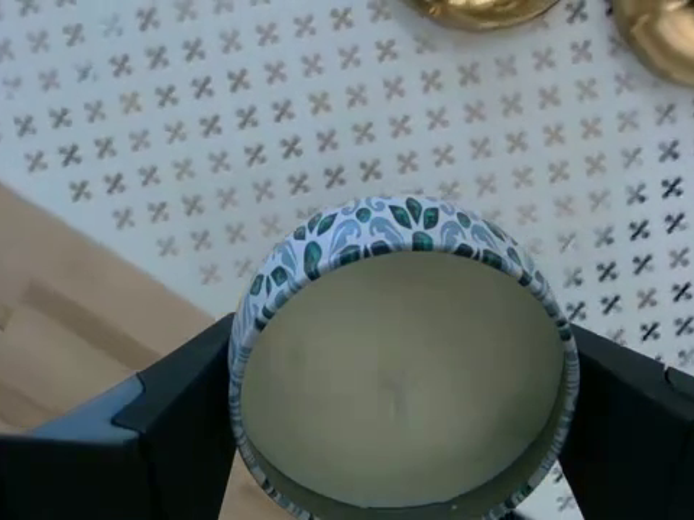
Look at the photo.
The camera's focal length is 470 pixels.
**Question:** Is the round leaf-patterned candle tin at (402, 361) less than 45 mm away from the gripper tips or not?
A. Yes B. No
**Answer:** A

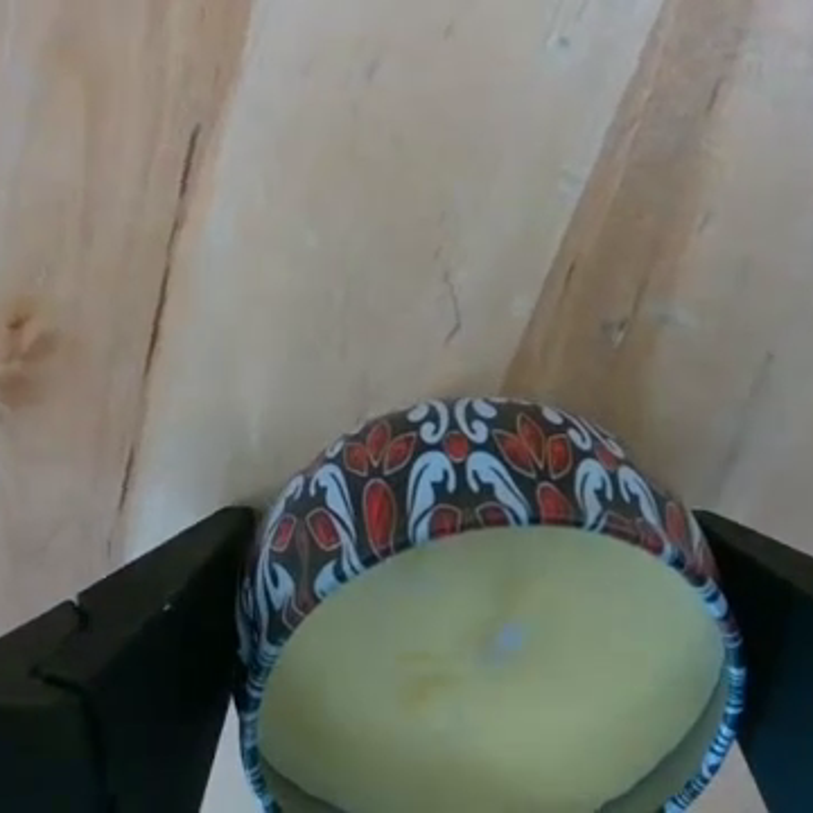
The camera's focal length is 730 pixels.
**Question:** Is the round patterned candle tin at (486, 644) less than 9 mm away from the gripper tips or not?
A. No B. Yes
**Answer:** A

